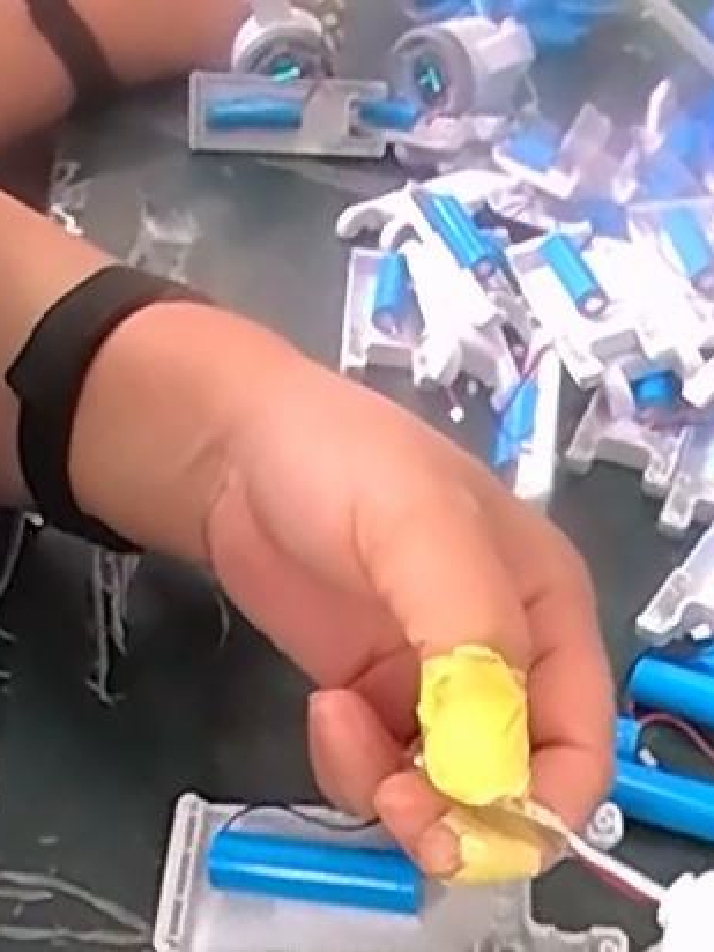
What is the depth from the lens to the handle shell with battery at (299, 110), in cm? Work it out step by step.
Edges: (187, 128), (385, 136)
Actual size across the view ≈ 10.8 cm
Apparent size = √((385 − 187)² + (136 − 128)²) = 198 px
Focal length ≈ 1320 px
Depth = focal length × actual size ÷ apparent size = 1320 × 10.8 ÷ 198 = 72.0 cm
